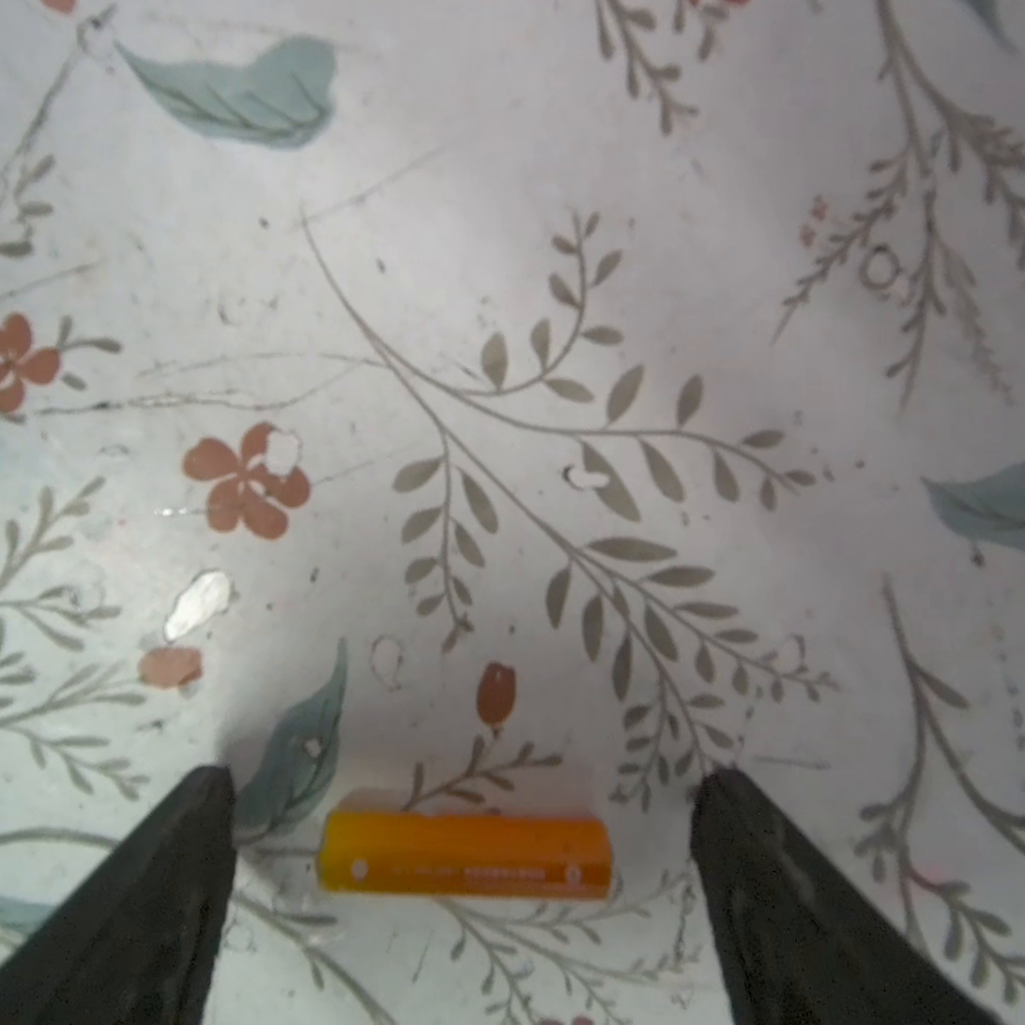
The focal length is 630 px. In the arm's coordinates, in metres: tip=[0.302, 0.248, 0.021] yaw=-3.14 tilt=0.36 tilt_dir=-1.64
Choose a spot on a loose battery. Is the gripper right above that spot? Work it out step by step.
Loose battery: at (464, 854)
Spot straight below the gripper: (460, 782)
Offset right in the picture ≈ 0.001 m
Offset up in the picture ≈ -0.008 m
Picture right, in the arm's axes = (cos(yaw), sin(yaw)) = (cos(-3.14), sin(-3.14)) = (-1.000, -0.002)
Picture up, in the arm's axes = (-sin(yaw), cos(yaw)) = (0.002, -1.000)
Move = offset right * picture right + offset up * picture up = 0.001 * (-1.000, -0.002) + (-0.008) * (0.002, -1.000) = (-0.001, 0.008) m
Goal = tip + move = (0.302, 0.248) + (-0.001, 0.008) = (0.301, 0.256) m
Distance to move = sqrt((-0.001)^2 + 0.008^2) = 0.008 m
Lined up (within 0.02 m)? 0.008 < 0.02, so yes
